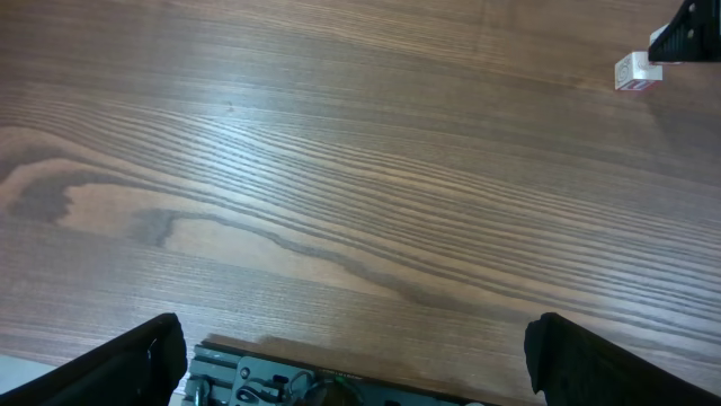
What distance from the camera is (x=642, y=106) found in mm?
403

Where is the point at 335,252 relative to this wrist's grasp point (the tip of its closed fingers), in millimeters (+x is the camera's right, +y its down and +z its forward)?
(-27, 18, 298)

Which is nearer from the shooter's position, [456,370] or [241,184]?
[456,370]

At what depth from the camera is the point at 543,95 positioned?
407mm

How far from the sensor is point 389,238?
0.393m

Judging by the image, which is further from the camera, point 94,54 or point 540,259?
point 94,54

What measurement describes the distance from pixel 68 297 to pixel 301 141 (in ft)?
1.000

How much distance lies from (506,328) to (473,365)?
51 millimetres

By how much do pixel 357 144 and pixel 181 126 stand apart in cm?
20.1

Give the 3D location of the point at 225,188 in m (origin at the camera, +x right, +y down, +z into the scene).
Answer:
(-0.150, -0.016, 0.403)

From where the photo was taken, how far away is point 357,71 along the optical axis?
0.414m

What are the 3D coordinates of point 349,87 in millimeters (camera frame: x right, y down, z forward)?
(-13, -131, 413)

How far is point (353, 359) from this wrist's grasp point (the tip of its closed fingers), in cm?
31.2

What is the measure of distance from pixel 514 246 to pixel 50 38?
1.916ft

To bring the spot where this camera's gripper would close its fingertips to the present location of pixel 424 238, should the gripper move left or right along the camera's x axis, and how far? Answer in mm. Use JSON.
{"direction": "right", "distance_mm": 68}

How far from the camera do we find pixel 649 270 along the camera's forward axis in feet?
1.256

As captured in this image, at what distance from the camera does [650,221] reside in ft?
1.275

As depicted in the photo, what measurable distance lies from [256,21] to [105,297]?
35.1cm

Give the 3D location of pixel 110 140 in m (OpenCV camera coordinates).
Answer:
(-0.285, -0.072, 0.413)

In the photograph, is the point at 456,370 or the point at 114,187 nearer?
the point at 456,370

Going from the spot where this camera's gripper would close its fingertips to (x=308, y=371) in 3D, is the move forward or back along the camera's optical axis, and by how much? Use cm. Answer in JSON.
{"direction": "forward", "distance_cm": 26.0}

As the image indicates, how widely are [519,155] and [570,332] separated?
0.351 m

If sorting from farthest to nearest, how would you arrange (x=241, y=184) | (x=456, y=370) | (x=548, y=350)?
(x=241, y=184)
(x=456, y=370)
(x=548, y=350)

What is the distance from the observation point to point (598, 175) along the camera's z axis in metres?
0.395

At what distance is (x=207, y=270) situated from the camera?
394 millimetres

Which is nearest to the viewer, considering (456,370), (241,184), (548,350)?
(548,350)

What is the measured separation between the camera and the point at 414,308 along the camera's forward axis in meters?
0.384
